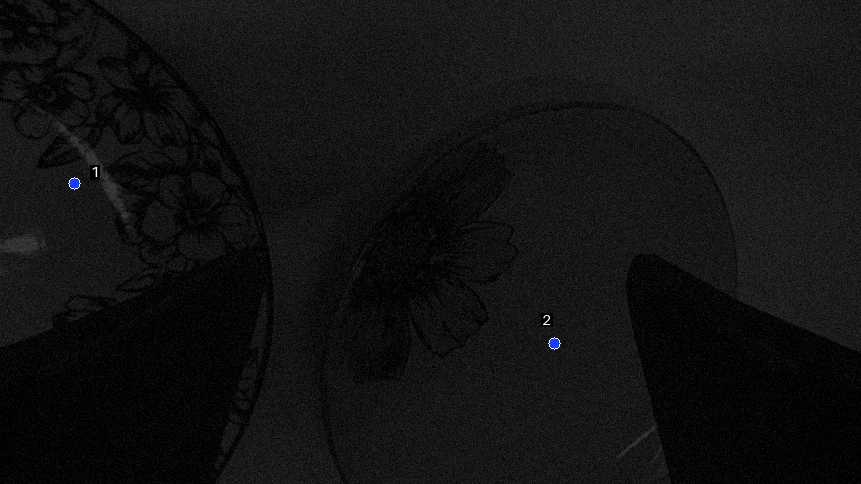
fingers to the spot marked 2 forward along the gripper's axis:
42 mm
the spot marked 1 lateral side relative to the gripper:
left
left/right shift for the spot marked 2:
right by 44 mm
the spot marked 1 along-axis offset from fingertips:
33 mm
